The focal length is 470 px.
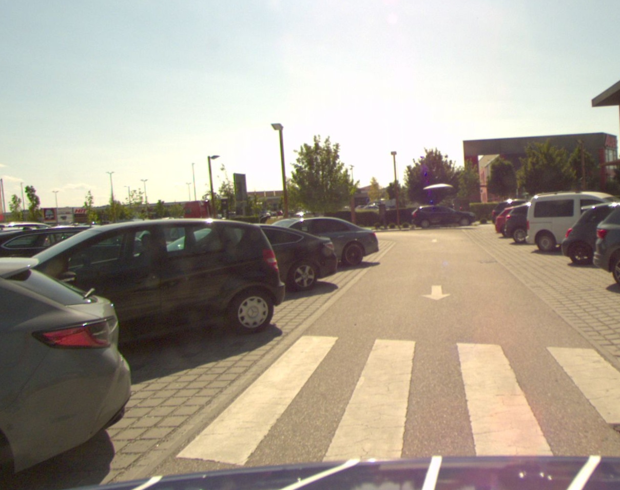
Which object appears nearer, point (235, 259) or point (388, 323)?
point (235, 259)

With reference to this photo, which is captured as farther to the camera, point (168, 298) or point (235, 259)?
point (235, 259)

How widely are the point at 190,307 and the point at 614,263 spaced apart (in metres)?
6.62

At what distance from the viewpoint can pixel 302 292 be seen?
9.95 m

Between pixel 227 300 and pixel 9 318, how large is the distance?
3126 mm

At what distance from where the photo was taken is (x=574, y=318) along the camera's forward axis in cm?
643

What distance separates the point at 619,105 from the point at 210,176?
3192 cm

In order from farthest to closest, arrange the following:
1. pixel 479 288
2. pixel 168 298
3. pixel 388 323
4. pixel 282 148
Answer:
pixel 282 148
pixel 479 288
pixel 388 323
pixel 168 298

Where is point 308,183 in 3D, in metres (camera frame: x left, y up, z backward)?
(-0.21, 3.00, -23.53)

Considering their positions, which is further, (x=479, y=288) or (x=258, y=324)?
(x=479, y=288)

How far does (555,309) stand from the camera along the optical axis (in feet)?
23.3

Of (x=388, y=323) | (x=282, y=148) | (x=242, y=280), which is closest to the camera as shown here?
(x=242, y=280)

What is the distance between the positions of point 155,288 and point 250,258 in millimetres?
1181

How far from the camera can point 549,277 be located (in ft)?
32.5

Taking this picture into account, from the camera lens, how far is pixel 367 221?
41.1m

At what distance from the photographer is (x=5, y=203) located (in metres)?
55.2

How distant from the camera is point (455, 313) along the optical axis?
7469 mm

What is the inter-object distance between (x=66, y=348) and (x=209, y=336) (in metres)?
3.07

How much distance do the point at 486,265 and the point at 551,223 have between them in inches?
101

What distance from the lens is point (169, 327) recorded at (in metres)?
6.15

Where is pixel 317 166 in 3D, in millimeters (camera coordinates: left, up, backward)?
(-614, 3828, -23312)

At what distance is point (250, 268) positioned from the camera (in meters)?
6.77

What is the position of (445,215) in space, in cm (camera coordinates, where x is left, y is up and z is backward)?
(-979, 206, -3206)
